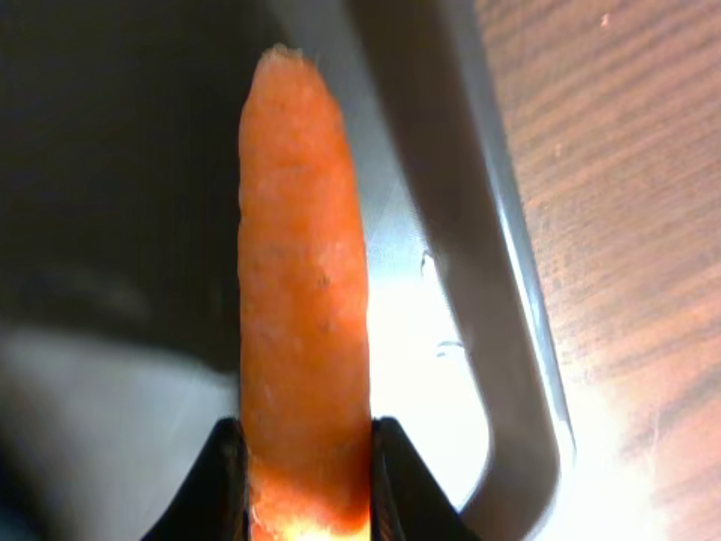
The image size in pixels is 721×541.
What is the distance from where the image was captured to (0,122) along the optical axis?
0.077 metres

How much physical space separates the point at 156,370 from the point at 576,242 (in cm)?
9.8

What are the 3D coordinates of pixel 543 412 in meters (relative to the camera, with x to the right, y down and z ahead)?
(0.049, 0.038, 0.136)

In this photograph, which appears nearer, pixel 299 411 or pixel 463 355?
pixel 299 411

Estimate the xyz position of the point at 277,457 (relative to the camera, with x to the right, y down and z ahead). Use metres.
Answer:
(-0.014, 0.030, 0.078)

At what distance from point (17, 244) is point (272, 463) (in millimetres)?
62

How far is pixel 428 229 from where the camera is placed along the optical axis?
10.4 cm

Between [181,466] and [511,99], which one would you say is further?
[181,466]

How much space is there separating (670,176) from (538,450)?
7.9 centimetres

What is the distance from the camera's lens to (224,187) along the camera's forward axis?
90 millimetres

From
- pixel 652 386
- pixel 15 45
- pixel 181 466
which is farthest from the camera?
pixel 652 386

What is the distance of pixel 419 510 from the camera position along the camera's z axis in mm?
61

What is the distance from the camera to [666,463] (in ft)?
0.527

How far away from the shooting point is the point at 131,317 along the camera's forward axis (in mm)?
97

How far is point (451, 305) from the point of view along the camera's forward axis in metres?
0.113

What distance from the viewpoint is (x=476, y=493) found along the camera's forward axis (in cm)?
14.5

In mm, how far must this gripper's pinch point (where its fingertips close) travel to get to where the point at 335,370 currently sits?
25

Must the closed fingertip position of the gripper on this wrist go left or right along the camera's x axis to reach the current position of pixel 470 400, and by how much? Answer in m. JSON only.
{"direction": "right", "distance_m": 0.038}

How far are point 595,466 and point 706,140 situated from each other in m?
0.097

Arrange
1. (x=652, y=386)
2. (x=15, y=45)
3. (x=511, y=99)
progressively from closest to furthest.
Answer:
(x=15, y=45) < (x=511, y=99) < (x=652, y=386)

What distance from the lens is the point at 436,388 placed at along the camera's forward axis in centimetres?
12.3

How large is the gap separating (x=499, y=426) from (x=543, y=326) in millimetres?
31

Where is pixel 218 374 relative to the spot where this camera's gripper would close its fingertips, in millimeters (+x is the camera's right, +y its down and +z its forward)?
(-22, -10, 13)

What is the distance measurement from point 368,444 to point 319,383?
1.7cm

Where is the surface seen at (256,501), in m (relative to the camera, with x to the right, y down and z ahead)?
(-0.018, 0.039, 0.081)

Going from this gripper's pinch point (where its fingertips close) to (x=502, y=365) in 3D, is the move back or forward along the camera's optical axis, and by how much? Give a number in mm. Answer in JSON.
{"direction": "forward", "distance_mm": 30}

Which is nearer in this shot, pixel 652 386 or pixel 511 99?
pixel 511 99
